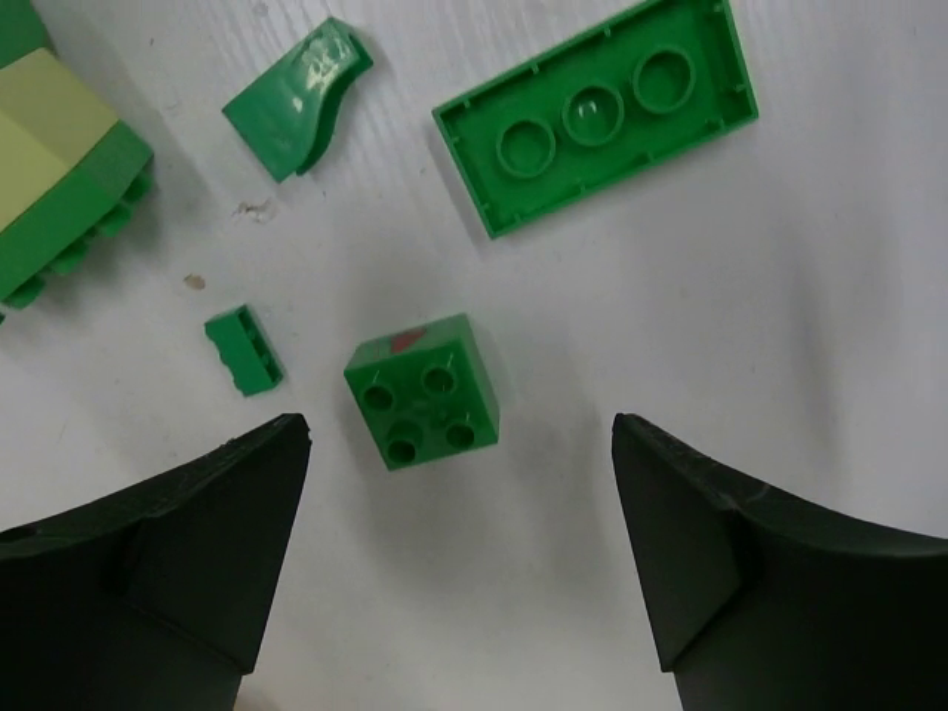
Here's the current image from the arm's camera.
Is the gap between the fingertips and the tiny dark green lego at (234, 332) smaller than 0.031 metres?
No.
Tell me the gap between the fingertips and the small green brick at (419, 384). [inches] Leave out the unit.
0.6
